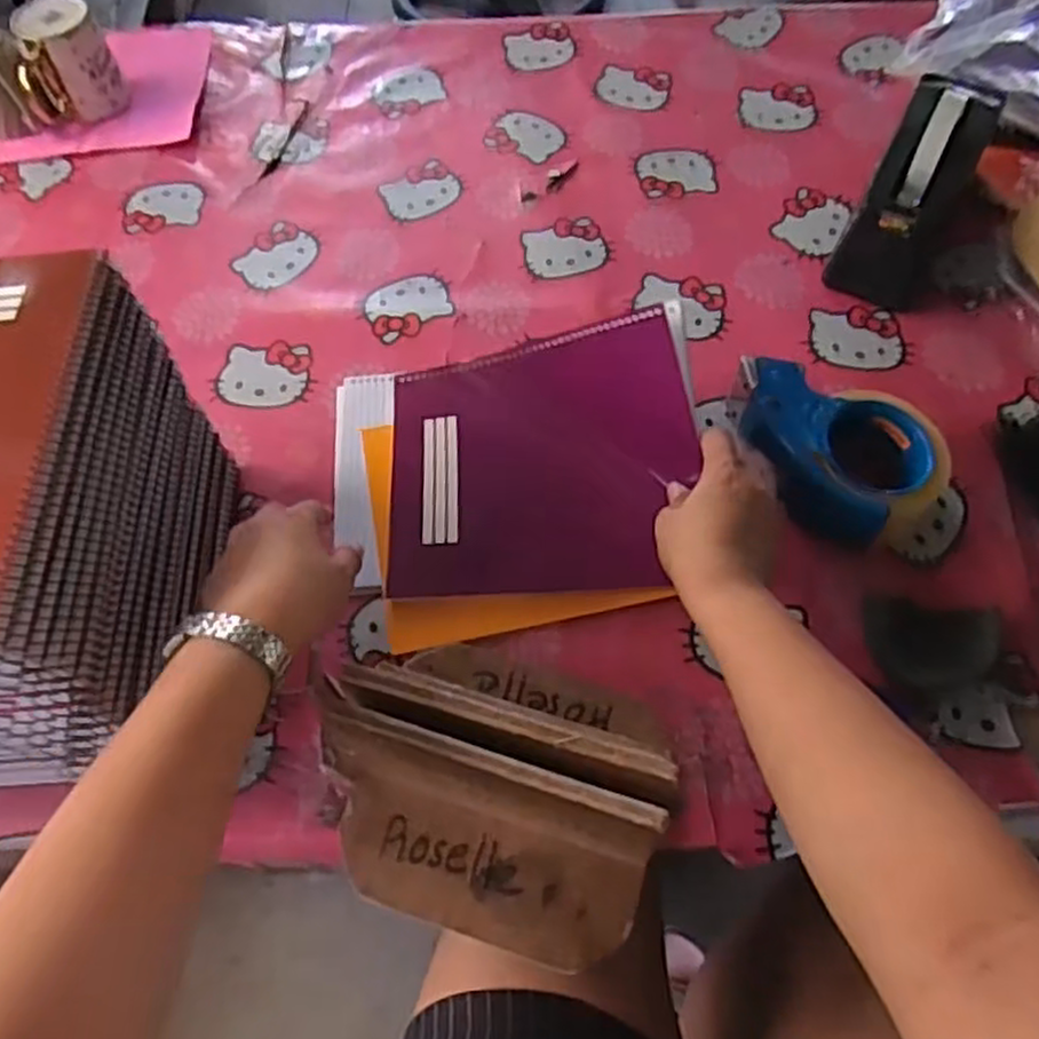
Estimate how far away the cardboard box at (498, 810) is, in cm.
48.7
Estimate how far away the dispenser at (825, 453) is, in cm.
63.2
